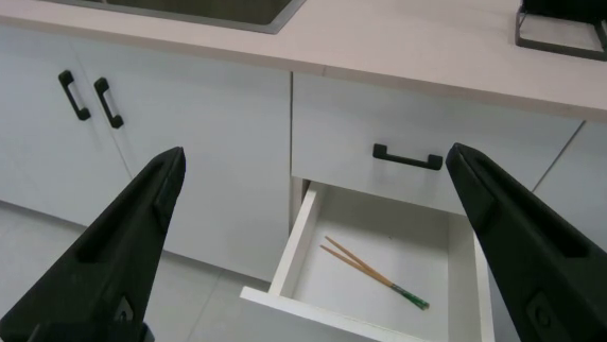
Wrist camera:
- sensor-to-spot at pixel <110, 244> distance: 0.09 m
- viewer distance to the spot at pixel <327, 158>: 0.59 m
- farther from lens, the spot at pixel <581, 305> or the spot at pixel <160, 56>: the spot at pixel <160, 56>
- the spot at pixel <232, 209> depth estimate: 0.75 m
